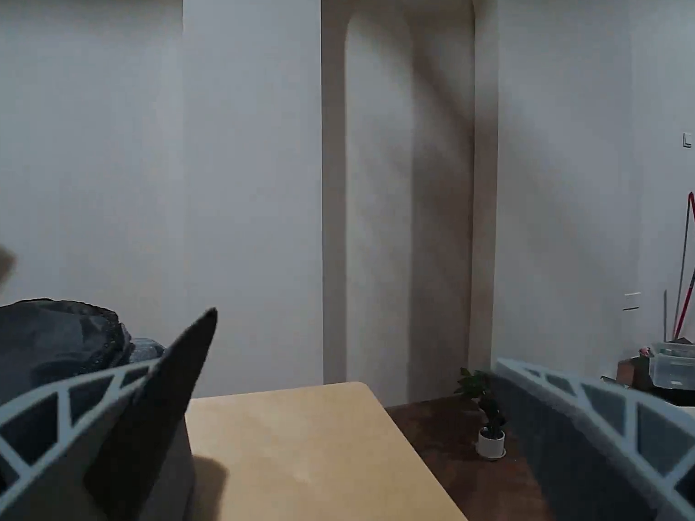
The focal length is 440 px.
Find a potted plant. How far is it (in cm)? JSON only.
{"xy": [475, 384], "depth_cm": 180.6}
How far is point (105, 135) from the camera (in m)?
1.587
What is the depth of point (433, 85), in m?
1.966
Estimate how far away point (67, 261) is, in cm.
158.9
